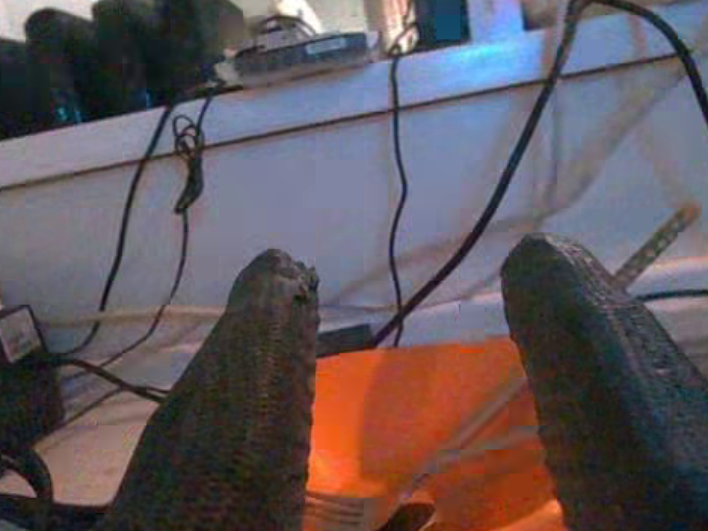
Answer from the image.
<question>i need the depth for the orange bowl seen at 411,414</question>
<answer>36.0 centimetres</answer>
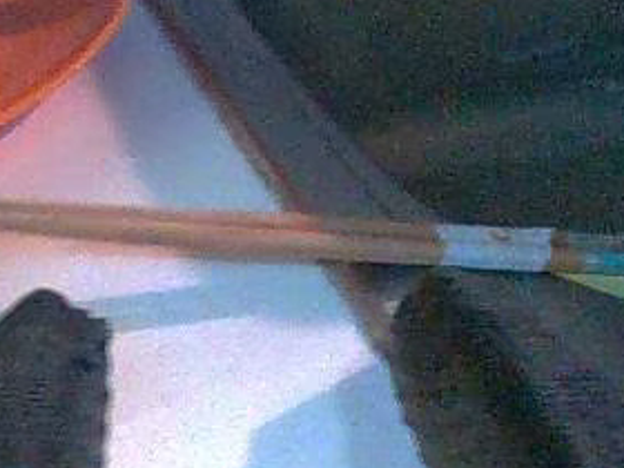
<question>i need the depth for pixel 110,181</question>
<answer>25.6 centimetres</answer>
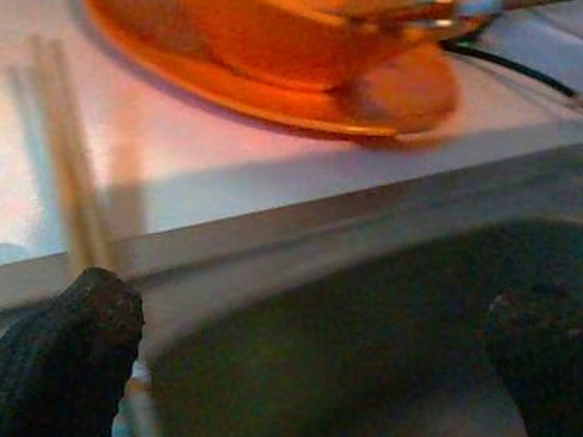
<question>i need the depth for pixel 217,194</question>
<answer>23.3 centimetres</answer>
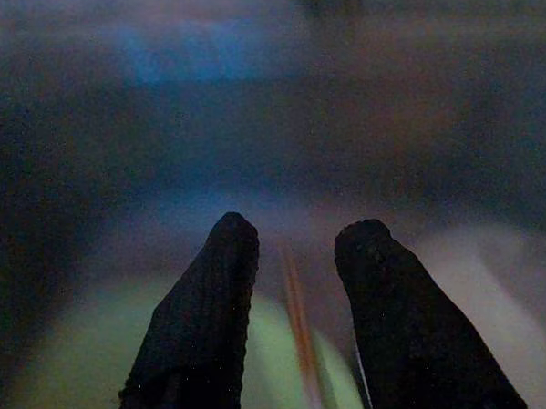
<question>i need the depth for pixel 365,268</question>
<answer>8.2 centimetres</answer>
